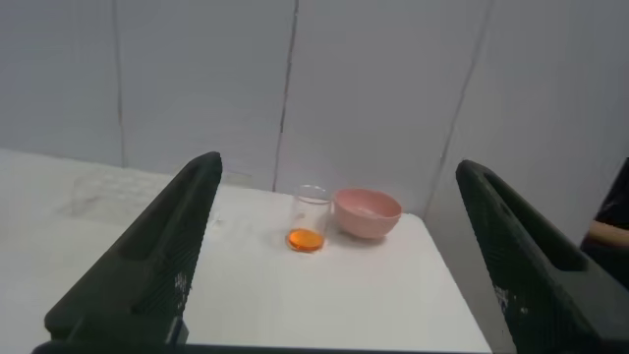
- What distance separates the point at x=465, y=82 from the camera? Report lengths in centimeters. Reply in plain English.
- Maybe 70.4 centimeters.
- What distance separates the point at x=85, y=136 from the camera? Report lengths in centimeters. Reply in plain English.
- Maybe 82.1 centimeters.
- What distance separates the point at x=345, y=14 from the camera? Report lengths in centimeters. Reply in plain English.
- Maybe 67.5 centimeters.
- What distance separates the point at x=246, y=336 from the camera? Report lengths in centimeters. Reply in plain English.
- Maybe 41.1 centimeters.
- What distance separates the point at x=444, y=245 from the camera? Report lengths in centimeters. Reply in plain English.
- Maybe 85.6 centimeters.
- What distance separates the point at x=585, y=60 from the camera? Report lengths in centimeters. Reply in plain English.
- Maybe 65.2 centimeters.
- How far away does the point at x=174, y=88 sit from the point where this was shot? Report lengths in centimeters. Reply in plain English.
- Around 76.1 centimeters.
